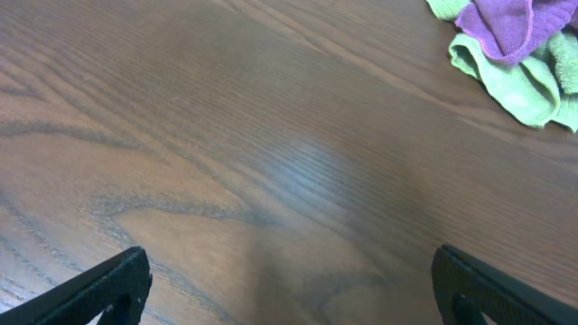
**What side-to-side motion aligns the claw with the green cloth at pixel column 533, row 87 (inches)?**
right by 10.3

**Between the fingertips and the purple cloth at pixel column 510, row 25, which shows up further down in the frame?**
the fingertips

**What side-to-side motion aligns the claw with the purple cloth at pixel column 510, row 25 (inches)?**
right by 8.9

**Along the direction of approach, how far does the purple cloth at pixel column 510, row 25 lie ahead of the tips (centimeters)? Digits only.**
25.4

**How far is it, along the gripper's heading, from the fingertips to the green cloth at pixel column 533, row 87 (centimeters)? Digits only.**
24.3

